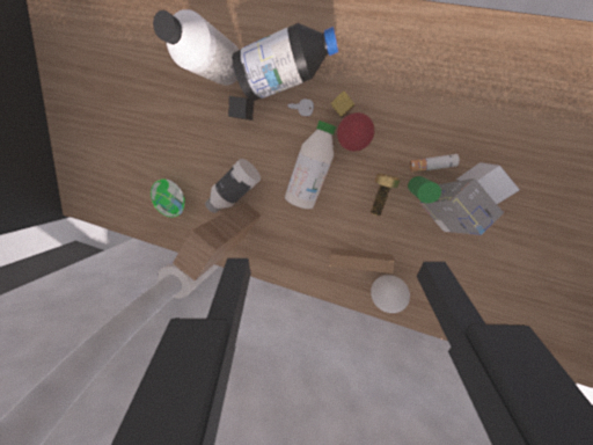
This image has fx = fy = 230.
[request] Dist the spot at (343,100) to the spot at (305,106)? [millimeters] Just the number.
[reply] 68
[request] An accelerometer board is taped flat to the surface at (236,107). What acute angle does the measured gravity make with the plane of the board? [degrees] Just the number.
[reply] 90
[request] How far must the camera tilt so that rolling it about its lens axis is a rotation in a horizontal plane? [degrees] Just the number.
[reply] 23
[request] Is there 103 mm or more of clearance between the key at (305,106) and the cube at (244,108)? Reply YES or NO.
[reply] NO
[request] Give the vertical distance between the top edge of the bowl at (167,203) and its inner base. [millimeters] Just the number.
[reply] 16
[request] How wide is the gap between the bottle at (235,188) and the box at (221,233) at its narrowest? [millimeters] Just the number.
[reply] 8
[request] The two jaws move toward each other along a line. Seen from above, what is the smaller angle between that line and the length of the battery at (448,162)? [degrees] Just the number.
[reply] 10
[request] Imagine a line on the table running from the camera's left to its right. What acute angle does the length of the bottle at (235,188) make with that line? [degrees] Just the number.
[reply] 40
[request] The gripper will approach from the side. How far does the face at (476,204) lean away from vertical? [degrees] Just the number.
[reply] 66
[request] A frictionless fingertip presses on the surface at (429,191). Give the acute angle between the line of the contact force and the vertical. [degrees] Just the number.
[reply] 0
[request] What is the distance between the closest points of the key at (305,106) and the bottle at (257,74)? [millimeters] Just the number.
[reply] 25
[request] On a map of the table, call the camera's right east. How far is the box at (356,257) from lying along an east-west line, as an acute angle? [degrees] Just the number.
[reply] 0
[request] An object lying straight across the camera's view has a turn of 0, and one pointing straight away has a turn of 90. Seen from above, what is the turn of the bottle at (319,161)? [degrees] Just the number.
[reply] 70
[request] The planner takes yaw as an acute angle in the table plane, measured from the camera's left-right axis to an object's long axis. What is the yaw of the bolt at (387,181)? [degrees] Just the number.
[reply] 78
